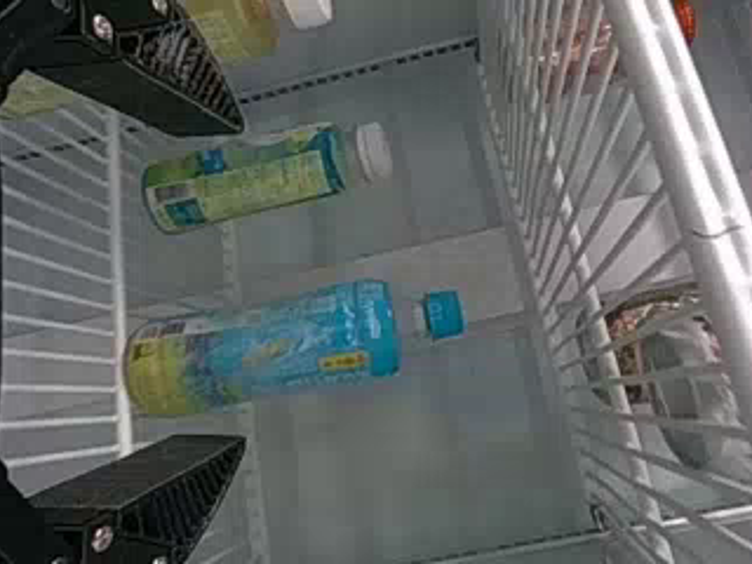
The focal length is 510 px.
(1) Which way, right or left in the image, would the cap near (370, 135) be shoved if the blue-capped bottle near (207, 360) were pushed straight into it?
Solution: right
(2) To wedge a folded napkin into the gap between the cap near (370, 135) and the blue-capped bottle near (207, 360), which side of the cap near (370, 135) should it go against, from the camera's view: left or right?
Solution: left
